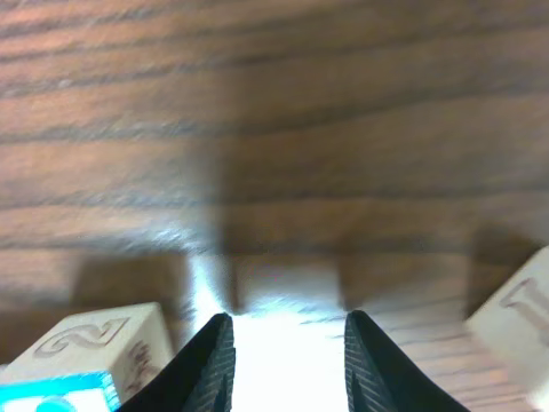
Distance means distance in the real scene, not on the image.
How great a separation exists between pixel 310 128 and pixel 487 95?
45 mm

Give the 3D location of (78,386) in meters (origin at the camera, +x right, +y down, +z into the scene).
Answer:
(-0.042, 0.039, 0.081)

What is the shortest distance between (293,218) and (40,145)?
69 millimetres

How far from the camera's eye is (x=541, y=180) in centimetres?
9.3

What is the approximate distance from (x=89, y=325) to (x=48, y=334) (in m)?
0.010

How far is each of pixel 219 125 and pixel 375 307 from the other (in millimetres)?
65

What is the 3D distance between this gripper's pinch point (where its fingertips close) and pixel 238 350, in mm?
20

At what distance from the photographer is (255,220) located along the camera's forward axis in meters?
0.100

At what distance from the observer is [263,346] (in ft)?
0.353

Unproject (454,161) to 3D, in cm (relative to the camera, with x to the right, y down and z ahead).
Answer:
(4.6, -1.1, 9.3)

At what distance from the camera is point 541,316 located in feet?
0.267

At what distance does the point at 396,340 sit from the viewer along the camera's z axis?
4.13 inches

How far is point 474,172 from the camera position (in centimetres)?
9.4

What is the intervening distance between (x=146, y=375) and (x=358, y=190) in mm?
72

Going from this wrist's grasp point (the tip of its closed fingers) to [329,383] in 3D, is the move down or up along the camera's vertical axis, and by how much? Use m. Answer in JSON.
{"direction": "down", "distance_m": 0.018}

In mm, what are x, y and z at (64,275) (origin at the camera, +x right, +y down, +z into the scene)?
(-59, 20, 106)

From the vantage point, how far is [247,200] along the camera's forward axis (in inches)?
3.88

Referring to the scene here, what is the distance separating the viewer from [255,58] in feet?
0.299

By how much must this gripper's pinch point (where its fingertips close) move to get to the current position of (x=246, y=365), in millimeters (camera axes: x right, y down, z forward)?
(-11, 12, 14)

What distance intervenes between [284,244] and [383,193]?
30 millimetres

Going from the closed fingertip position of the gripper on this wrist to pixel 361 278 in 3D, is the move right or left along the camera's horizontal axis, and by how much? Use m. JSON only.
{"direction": "right", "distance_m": 0.022}

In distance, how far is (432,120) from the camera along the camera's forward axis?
0.301 ft
